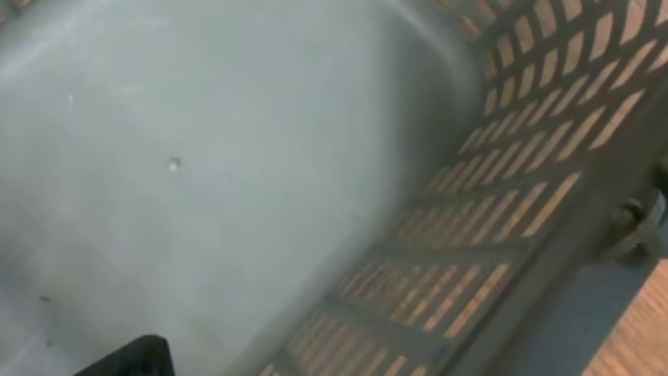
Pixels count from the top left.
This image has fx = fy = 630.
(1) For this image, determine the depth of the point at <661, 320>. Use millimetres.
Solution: 421 mm
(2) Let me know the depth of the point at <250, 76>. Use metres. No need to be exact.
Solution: 0.39 m
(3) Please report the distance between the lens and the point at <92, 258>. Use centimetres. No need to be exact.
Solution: 36 cm
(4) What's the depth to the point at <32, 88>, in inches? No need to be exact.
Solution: 15 in
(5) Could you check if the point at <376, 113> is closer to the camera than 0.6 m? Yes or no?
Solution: yes
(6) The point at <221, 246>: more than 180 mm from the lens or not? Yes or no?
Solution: yes
